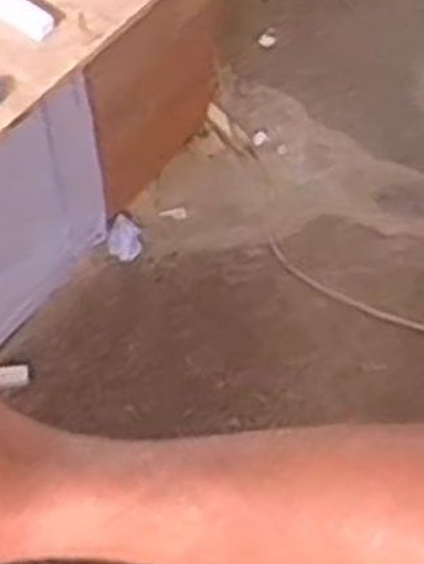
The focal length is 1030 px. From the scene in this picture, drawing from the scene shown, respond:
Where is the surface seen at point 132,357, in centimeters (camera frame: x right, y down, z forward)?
(-15.2, 14.2, 204.0)

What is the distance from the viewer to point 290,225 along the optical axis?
2.078 m

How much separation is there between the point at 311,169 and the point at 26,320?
0.637m

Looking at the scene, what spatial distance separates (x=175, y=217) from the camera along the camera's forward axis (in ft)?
6.323

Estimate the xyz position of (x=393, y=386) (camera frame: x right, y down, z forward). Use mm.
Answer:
(355, 202, 2012)

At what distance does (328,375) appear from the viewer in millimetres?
2029

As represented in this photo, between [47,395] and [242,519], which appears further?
[47,395]

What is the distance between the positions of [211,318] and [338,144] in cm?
44.9

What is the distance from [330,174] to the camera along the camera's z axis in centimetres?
209.8

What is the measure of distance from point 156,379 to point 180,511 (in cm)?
165.1

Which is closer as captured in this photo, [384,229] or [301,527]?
[301,527]

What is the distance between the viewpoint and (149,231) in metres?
1.924

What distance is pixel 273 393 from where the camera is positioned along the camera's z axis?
2.060 meters

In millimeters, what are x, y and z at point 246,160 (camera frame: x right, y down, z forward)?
(69, -245, 2047)

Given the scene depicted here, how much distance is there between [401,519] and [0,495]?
0.156 metres

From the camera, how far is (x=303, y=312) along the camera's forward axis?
1.972 meters

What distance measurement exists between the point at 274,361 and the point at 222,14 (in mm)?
743

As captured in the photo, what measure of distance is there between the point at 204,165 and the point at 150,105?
0.525 feet

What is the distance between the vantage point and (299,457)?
43.7cm

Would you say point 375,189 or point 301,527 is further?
point 375,189

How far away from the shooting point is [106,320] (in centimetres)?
199.6
